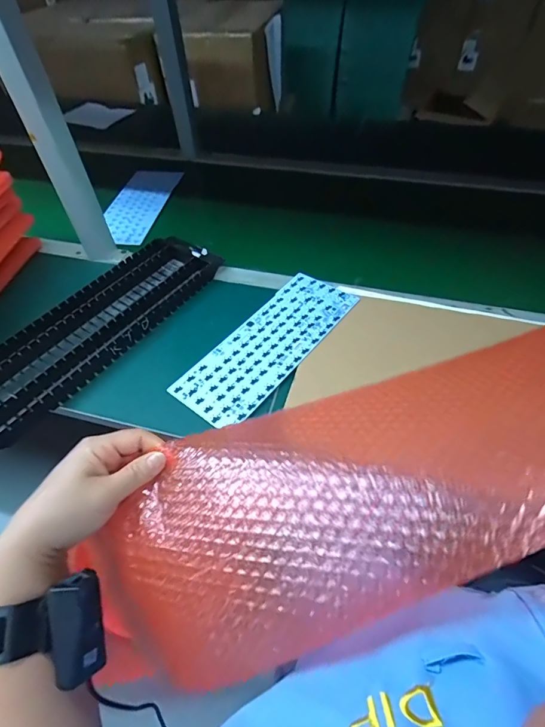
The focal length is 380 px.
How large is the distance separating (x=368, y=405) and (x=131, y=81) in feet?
4.823

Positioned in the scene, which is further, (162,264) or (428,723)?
(162,264)

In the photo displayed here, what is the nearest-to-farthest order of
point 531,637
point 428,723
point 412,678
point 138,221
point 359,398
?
point 428,723 < point 412,678 < point 531,637 < point 359,398 < point 138,221

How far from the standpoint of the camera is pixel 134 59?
1.505 meters

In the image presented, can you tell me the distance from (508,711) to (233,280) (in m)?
0.610

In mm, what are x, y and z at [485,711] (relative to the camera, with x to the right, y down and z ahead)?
(104, 170, 187)

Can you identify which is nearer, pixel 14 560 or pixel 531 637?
pixel 531 637

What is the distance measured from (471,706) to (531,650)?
61mm

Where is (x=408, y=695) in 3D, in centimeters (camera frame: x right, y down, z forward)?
(7.1, 17.3, 20.0)

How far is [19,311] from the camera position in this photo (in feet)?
2.167

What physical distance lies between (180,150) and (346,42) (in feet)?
6.035

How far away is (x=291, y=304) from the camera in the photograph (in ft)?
2.045

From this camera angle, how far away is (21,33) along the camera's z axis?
484 millimetres

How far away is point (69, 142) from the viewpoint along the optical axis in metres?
0.577

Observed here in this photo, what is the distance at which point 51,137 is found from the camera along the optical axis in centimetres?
55.9

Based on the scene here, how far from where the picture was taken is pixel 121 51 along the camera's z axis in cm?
121.6

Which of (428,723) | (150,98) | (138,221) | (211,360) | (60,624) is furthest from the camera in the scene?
(150,98)

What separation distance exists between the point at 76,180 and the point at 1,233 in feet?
0.557

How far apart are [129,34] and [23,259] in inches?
51.37

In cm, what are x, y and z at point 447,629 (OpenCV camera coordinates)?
(10.7, 16.2, 23.4)

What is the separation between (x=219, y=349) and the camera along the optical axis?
22.56 inches

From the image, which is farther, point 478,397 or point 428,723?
point 478,397

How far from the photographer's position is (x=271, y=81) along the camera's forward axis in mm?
1490
